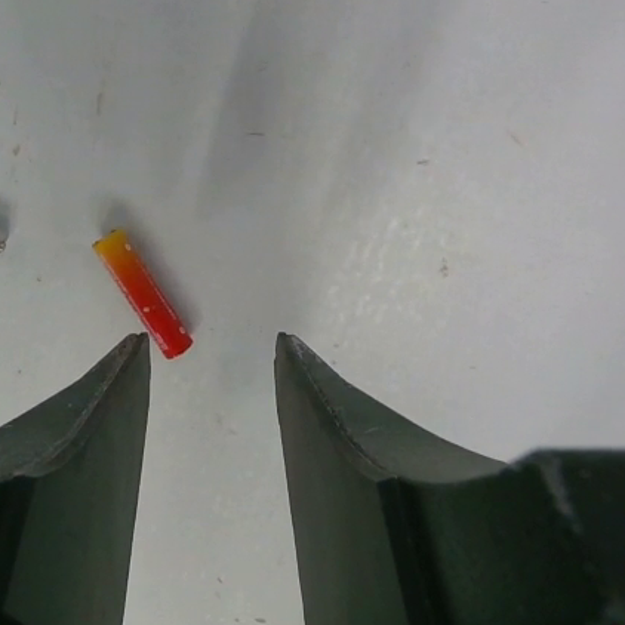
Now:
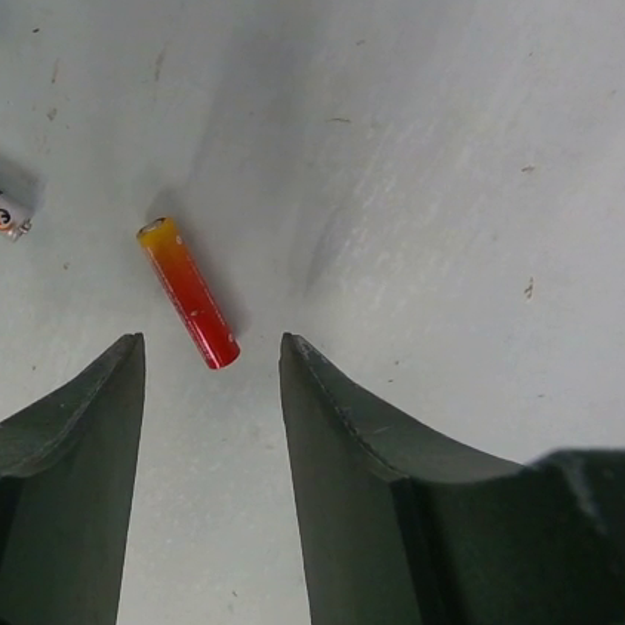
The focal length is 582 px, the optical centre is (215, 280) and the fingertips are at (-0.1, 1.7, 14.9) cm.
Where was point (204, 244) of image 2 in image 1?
[151, 249]
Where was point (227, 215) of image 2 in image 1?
[168, 223]
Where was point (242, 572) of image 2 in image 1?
[224, 558]
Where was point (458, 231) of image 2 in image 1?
[371, 221]
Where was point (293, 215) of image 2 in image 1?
[225, 218]
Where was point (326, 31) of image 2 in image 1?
[233, 62]
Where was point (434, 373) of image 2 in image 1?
[371, 353]
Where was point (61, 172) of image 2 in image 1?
[27, 197]
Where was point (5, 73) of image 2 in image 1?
out of view
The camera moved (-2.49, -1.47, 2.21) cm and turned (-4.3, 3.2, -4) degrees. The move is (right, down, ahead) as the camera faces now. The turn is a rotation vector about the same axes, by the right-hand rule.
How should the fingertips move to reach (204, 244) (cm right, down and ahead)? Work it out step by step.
Match in image 1: (151, 249)
Lens distortion: small
With the camera's turn undone = (151, 249) rotated by (4.3, -3.2, 4) degrees = (121, 199)
Disparity in x = 121 - 204 = -83 px
Pixels from centre = 121 - 215 = -94 px
Depth = (focal length * move right - pixels from centre * move ahead) / disparity = (582 * (-2.49) - (-94) * 2.21) / (-83) = (-1449.18 - (-207.74)) / (-83) = -1241.44 / (-83) = 15.0 cm
Right of the camera = (x - centre x) * depth / focal length = (204 - 215) * 15.0 / 582 = -0.3 cm
Down from the camera = (y - centre y) * depth / focal length = (244 - 280) * 15.0 / 582 = -0.9 cm
Offset = (right, down, depth) - fingertips = (-0.3, -0.9, 15.0) - (-0.1, 1.7, 14.9) = (-0.2, -2.6, 0.1) cm
Between the fingers? no
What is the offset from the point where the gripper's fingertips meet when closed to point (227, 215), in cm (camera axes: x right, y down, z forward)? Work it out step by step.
Match in image 1: (168, 223)
Lens distortion: small
With the camera's turn undone = (168, 223) rotated by (4.3, -3.2, 4) degrees = (140, 174)
Disparity in x = 140 - 227 = -87 px
Pixels from centre = 140 - 215 = -75 px
Depth = (focal length * move right - pixels from centre * move ahead) / disparity = (582 * (-2.49) - (-75) * 2.21) / (-87) = (-1449.18 - (-165.75)) / (-87) = -1283.43 / (-87) = 14.8 cm
Right of the camera = (x - centre x) * depth / focal length = (227 - 215) * 14.8 / 582 = 0.3 cm
Down from the camera = (y - centre y) * depth / focal length = (215 - 280) * 14.8 / 582 = -1.7 cm
Offset = (right, down, depth) - fingertips = (0.3, -1.7, 14.8) - (-0.1, 1.7, 14.9) = (0.4, -3.4, -0.1) cm
Between the fingers? no
